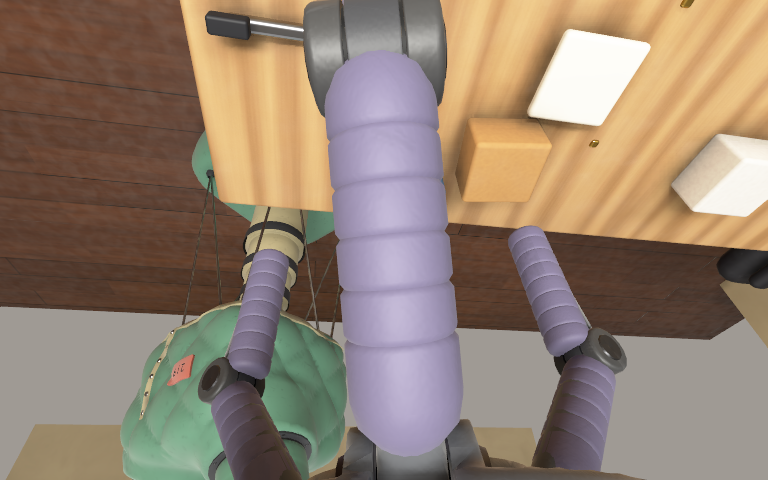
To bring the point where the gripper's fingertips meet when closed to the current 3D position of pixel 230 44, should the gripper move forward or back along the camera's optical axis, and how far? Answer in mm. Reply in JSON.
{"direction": "forward", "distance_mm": 225}

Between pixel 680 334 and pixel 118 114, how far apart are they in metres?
3.300

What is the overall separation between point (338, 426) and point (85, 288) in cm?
181.8

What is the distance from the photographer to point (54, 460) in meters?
3.172

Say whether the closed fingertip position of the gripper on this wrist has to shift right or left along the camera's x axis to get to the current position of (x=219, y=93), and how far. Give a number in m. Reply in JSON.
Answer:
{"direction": "left", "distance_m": 0.170}

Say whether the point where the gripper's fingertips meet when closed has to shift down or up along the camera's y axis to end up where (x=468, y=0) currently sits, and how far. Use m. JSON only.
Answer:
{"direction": "up", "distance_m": 0.193}

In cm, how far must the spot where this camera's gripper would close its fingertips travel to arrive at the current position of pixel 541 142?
31.5

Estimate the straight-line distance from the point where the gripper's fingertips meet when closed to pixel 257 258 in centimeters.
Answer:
5.8

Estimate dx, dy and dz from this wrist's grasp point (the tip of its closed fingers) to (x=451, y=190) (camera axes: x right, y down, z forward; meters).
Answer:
(0.085, -0.047, 0.368)

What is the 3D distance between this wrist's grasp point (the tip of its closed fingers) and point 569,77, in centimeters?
32.5

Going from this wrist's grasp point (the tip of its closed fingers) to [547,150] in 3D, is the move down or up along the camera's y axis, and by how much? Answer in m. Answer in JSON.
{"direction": "up", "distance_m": 0.074}

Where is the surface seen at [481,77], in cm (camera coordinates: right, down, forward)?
(9.9, -16.5, 39.0)

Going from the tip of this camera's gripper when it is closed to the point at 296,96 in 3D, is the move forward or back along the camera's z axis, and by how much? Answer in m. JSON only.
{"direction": "forward", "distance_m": 0.265}

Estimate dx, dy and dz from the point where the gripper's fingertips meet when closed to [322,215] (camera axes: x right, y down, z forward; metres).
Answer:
(-0.218, -0.068, 1.215)

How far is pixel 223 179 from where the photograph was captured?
47.2cm

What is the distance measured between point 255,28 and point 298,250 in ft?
2.612

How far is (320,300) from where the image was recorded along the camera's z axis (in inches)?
82.39

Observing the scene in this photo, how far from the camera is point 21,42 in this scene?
1078 millimetres

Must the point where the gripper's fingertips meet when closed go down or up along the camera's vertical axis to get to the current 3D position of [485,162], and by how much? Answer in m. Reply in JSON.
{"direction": "up", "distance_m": 0.064}

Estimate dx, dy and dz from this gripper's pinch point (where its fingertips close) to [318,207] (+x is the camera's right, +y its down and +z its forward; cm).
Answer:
(-9.0, -2.6, 38.1)
